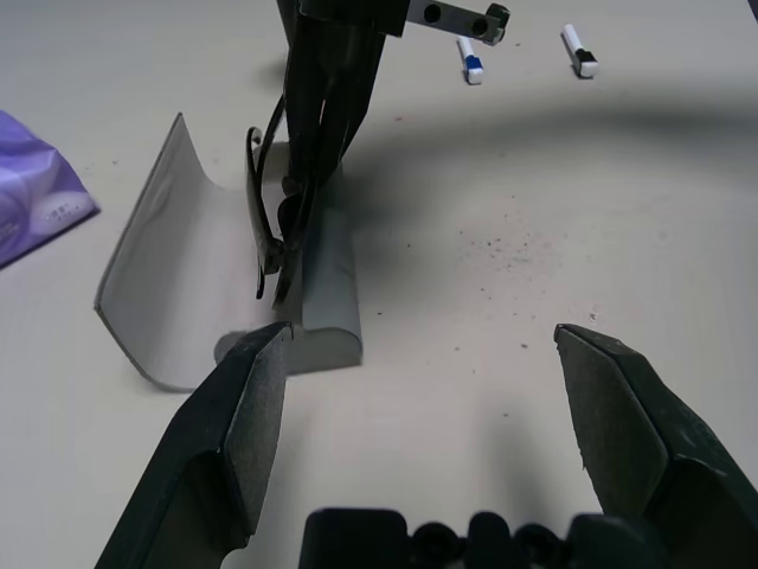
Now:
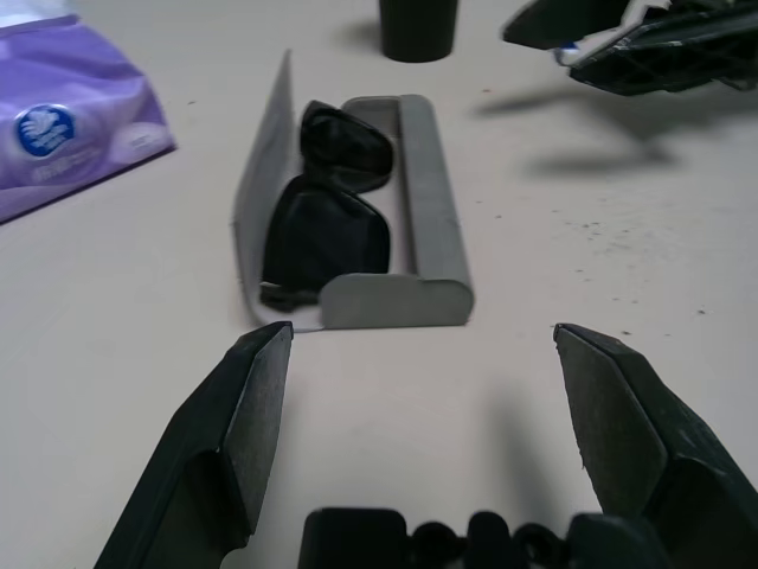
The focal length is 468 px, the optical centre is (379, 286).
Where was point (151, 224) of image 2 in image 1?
[75, 293]
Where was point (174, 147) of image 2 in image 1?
[98, 210]
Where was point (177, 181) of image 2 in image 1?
[101, 246]
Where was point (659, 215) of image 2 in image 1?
[557, 225]
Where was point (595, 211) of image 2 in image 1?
[498, 228]
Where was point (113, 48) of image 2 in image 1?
[19, 124]
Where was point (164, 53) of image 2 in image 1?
[87, 114]
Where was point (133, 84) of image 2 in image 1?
[44, 158]
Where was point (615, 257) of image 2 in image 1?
[516, 272]
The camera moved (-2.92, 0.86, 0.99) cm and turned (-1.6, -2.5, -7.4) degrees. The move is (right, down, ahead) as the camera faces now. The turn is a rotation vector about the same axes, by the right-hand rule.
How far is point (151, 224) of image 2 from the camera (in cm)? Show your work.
Same point in image 1: (75, 293)
Lens distortion: small
With the camera's turn undone = (75, 293) rotated by (1.6, 2.5, 7.4) degrees = (105, 243)
Disparity in x = 105 - 151 = -46 px
Pixels from centre = 105 - 379 = -274 px
Depth = (focal length * move right - pixels from centre * move ahead) / disparity = (468 * (-2.92) - (-274) * 0.99) / (-46) = (-1366.56 - (-271.26)) / (-46) = -1095.3 / (-46) = 23.8 cm
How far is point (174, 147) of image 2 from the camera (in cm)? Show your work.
Same point in image 1: (98, 210)
Lens distortion: small
With the camera's turn undone = (98, 210) rotated by (1.6, 2.5, 7.4) degrees = (136, 165)
Disparity in x = 136 - 174 = -38 px
Pixels from centre = 136 - 379 = -243 px
Depth = (focal length * move right - pixels from centre * move ahead) / disparity = (468 * (-2.92) - (-243) * 0.99) / (-38) = (-1366.56 - (-240.57)) / (-38) = -1125.99 / (-38) = 29.6 cm
